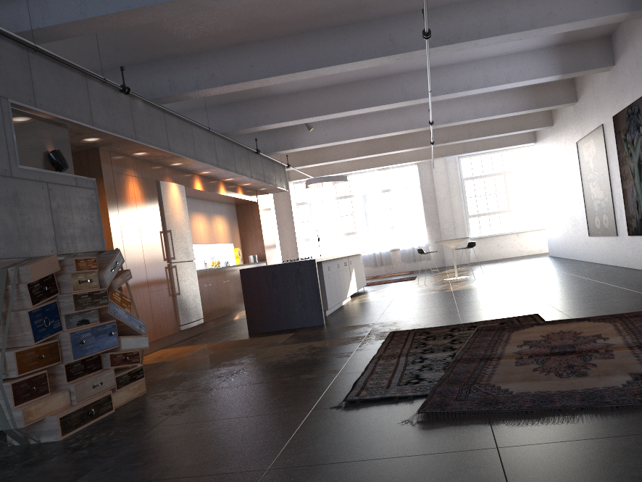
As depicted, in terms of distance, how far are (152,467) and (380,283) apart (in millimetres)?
14171

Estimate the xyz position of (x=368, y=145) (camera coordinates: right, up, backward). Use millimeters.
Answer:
(1274, 2559, -17249)

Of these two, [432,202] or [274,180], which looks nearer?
[274,180]

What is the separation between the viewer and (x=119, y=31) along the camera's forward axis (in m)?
7.84

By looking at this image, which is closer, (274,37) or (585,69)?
(274,37)

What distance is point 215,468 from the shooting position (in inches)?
128

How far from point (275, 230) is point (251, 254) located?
8.40 m

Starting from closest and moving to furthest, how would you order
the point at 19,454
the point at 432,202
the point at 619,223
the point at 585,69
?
the point at 19,454 < the point at 585,69 < the point at 619,223 < the point at 432,202

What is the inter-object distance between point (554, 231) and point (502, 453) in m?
16.4

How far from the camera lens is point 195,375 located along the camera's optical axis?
6.31 m

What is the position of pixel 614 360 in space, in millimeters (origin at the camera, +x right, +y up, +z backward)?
(1950, -795, -4161)

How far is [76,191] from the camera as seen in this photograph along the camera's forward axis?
6602 millimetres

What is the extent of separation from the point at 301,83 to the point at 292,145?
3554 millimetres

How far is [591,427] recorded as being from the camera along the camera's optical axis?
2.99m

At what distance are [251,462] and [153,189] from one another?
6.92 metres

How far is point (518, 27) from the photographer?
26.8ft

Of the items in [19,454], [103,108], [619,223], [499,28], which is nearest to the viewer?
[19,454]

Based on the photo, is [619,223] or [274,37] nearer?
[274,37]

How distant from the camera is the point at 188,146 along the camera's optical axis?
984 cm

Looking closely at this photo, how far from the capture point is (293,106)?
11.7 meters

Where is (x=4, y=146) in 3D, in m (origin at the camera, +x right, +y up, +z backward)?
(-2.68, 0.80, -5.61)

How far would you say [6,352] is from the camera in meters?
4.29

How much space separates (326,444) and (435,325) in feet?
14.1
